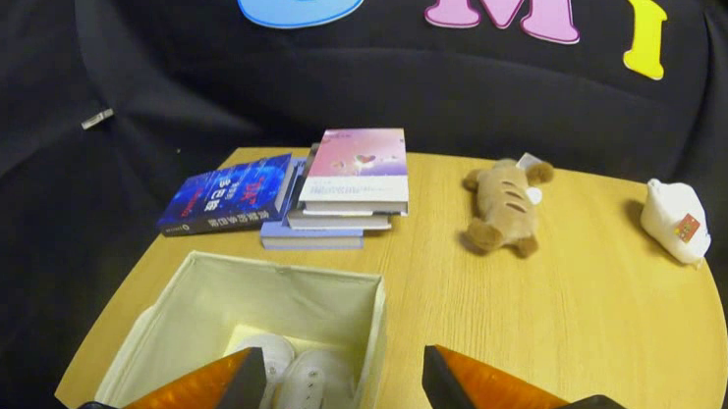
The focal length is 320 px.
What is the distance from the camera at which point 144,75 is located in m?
0.656

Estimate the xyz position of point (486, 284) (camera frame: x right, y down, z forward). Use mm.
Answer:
(178, 129, 426)

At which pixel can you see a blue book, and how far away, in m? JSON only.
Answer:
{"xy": [231, 196], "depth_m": 0.543}

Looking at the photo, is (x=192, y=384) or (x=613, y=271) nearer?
(x=192, y=384)

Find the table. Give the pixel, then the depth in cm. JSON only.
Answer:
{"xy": [574, 325], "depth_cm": 34.7}

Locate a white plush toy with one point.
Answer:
(674, 220)

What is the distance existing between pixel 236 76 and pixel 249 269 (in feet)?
2.024

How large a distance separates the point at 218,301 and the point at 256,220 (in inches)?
8.38

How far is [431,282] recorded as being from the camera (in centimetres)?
43.8

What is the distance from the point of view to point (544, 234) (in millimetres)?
497

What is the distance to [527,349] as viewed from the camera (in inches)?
13.06

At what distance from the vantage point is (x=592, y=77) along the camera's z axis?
1.779 ft

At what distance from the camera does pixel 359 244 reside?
0.497 metres

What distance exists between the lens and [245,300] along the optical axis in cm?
31.3

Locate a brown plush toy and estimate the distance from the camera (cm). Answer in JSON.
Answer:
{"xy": [504, 203], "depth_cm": 47.5}

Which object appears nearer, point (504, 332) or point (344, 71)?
point (504, 332)

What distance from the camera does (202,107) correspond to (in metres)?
0.754

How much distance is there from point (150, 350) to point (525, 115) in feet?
2.621

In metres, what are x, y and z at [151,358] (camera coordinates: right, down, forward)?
(-0.187, 0.153, 0.207)

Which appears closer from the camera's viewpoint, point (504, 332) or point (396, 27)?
point (504, 332)

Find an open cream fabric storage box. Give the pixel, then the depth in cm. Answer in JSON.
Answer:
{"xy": [259, 286], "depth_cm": 29.1}

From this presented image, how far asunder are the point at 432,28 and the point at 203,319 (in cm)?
68.2
